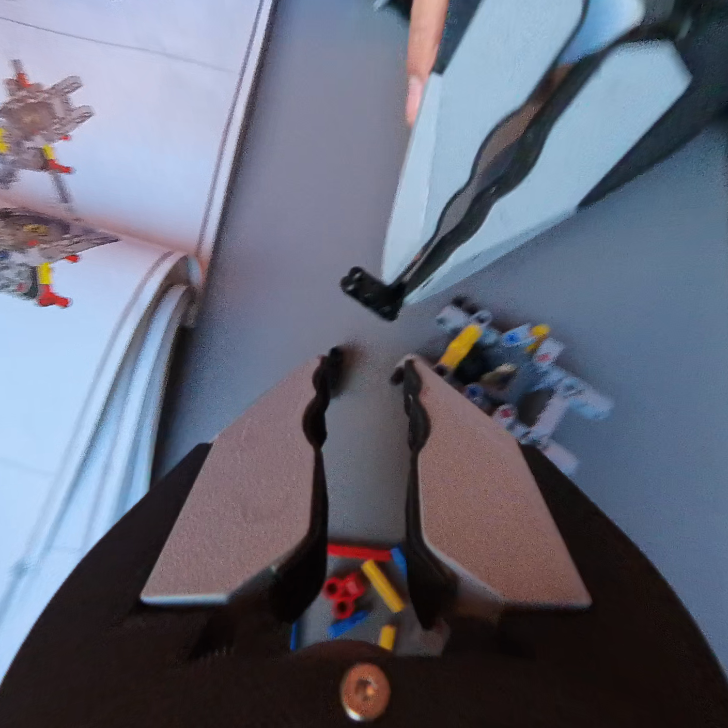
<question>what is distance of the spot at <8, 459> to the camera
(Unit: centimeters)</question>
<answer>Its depth is about 13.8 centimeters.</answer>
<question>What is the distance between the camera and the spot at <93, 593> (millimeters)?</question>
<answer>Approximately 62 millimeters.</answer>
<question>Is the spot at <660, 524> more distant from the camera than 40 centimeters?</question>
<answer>No.</answer>
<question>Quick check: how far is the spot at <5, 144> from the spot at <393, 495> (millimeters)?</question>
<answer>It's about 232 millimeters.</answer>
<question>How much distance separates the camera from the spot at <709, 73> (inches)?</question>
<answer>Estimated at 4.9 inches.</answer>
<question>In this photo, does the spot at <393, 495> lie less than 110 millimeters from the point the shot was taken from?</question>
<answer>No.</answer>
